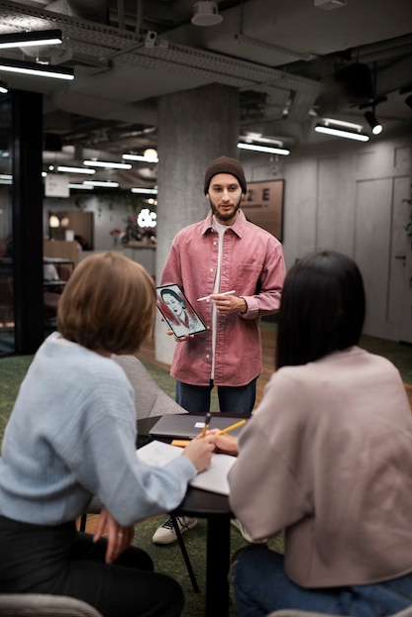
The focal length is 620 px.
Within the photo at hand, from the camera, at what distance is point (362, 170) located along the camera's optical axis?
32.9ft

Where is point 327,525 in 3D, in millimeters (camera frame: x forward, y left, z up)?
(1392, -274, -491)

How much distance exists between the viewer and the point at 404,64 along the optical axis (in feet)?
23.8

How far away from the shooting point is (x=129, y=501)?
4.67 feet

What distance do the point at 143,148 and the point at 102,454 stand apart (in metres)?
12.8

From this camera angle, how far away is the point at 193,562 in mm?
2792

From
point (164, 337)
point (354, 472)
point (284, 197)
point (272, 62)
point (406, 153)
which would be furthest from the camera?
point (284, 197)

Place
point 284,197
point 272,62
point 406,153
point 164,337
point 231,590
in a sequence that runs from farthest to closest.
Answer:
point 284,197 → point 406,153 → point 164,337 → point 272,62 → point 231,590

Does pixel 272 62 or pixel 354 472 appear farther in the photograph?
pixel 272 62

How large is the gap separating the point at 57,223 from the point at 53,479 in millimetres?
22730

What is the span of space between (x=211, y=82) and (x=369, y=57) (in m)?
1.92

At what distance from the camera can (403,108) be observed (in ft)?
27.6

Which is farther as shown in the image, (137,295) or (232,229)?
(232,229)

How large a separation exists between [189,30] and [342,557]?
525cm

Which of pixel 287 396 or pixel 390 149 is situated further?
pixel 390 149

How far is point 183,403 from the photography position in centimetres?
299

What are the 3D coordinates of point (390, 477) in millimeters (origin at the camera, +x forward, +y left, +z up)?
(1432, -430, -394)

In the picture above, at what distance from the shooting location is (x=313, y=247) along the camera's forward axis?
36.3 feet

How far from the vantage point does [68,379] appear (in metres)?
1.44

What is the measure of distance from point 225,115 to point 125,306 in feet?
18.5

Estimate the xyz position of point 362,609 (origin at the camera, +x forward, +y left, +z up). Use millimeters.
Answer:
(1349, -344, -660)

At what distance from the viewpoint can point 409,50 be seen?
6635 millimetres

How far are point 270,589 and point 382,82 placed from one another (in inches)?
286
